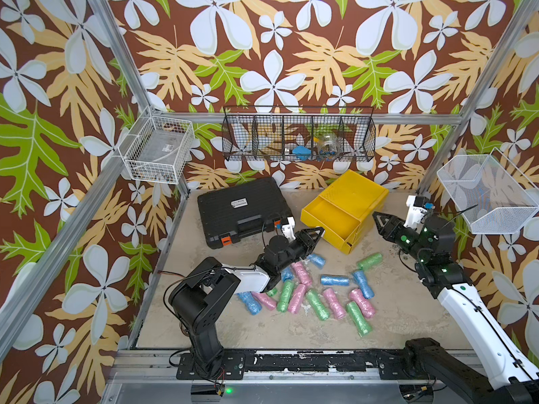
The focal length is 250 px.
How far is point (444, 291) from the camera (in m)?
0.522
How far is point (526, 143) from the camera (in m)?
0.709
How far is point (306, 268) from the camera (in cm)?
96.5
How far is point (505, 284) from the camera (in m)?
0.770
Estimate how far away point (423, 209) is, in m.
0.650
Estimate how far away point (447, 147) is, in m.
1.052
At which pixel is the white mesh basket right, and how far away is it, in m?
(492, 195), 0.830 m
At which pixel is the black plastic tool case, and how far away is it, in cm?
(230, 214), 105.7 cm
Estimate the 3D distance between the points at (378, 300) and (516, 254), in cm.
43.5
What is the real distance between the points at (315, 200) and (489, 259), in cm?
62.5
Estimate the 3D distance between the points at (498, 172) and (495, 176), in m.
0.013
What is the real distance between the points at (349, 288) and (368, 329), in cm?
15.2
